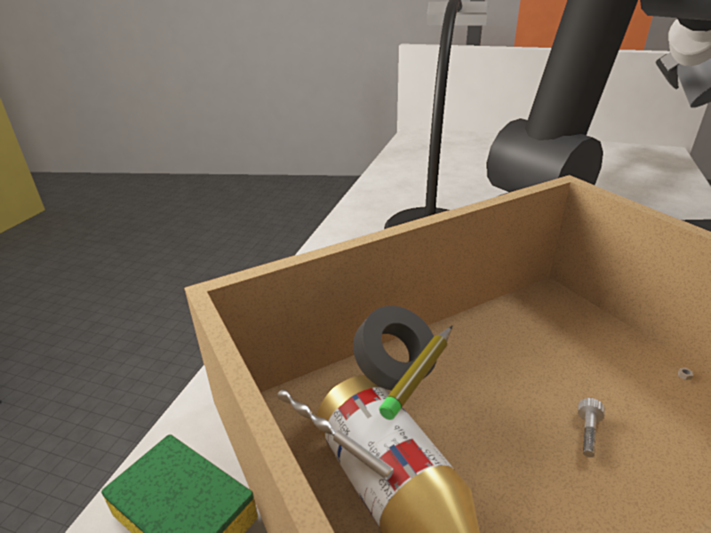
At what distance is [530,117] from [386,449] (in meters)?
0.45

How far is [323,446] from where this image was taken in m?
0.38

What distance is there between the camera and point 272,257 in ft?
7.14

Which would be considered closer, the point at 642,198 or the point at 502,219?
the point at 502,219

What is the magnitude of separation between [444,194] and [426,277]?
34.1 centimetres

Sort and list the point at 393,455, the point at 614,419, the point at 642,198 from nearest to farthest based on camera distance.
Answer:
the point at 393,455 < the point at 614,419 < the point at 642,198

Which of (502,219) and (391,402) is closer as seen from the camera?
(391,402)

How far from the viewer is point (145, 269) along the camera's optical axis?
6.929 feet

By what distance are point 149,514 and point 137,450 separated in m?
0.09

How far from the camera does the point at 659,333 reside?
0.47 meters

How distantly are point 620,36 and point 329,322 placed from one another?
44.1 cm

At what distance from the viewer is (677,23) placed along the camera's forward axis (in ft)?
2.14

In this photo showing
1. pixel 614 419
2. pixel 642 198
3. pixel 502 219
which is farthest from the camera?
pixel 642 198

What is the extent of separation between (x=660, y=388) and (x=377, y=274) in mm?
261

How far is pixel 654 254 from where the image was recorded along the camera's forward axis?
0.45m

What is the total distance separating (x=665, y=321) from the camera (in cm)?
45.6

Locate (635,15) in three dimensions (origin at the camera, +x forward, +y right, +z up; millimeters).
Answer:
(1501, 849, 763)

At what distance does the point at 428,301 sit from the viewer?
483 millimetres

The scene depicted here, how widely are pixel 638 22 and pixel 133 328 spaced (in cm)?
194.2

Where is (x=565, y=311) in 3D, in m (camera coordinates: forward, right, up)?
(0.514, 0.219, -0.047)

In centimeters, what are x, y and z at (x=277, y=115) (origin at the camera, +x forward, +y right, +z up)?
(279.2, -43.9, 85.1)

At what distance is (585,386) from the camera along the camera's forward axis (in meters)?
0.43
